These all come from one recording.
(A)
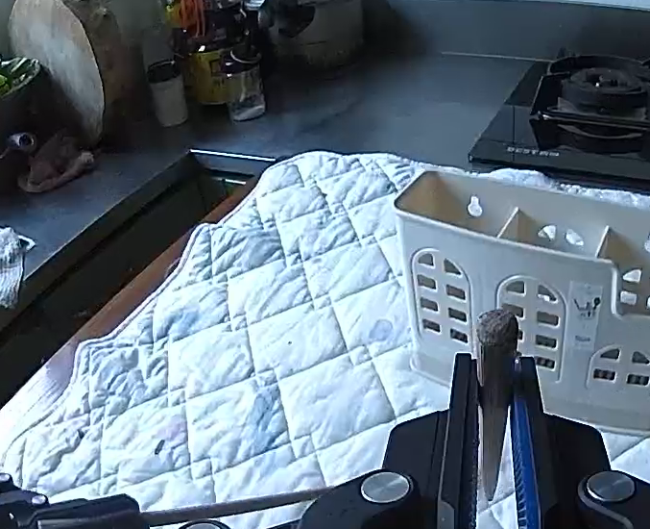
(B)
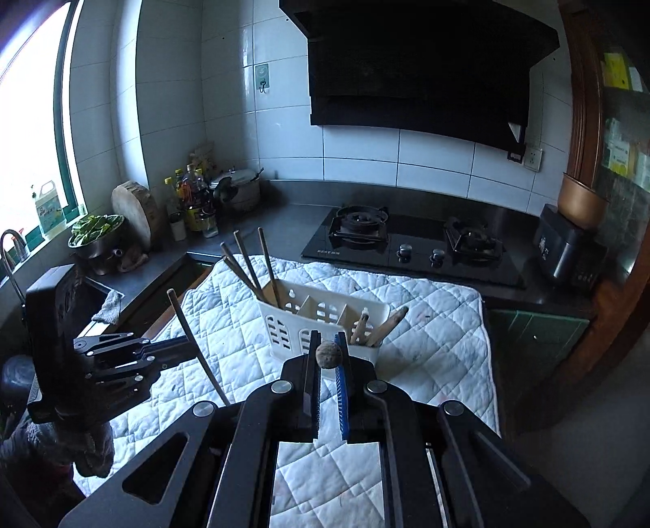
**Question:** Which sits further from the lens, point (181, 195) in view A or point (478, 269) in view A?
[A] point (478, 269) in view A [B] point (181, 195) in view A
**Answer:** [B] point (181, 195) in view A

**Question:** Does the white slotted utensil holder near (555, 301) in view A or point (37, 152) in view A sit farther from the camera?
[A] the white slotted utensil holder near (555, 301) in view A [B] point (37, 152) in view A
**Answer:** [B] point (37, 152) in view A

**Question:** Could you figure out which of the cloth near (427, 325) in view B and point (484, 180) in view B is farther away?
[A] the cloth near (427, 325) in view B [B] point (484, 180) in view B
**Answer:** [B] point (484, 180) in view B

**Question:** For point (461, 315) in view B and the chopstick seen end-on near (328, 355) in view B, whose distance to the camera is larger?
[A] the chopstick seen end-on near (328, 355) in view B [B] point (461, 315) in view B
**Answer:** [B] point (461, 315) in view B

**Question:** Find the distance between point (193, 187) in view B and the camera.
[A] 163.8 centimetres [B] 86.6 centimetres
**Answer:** [B] 86.6 centimetres

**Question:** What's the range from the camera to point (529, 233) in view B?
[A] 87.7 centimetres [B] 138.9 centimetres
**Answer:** [A] 87.7 centimetres

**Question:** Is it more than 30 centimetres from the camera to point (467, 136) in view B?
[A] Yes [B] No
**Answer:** [A] Yes

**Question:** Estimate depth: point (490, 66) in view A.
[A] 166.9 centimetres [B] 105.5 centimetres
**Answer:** [B] 105.5 centimetres

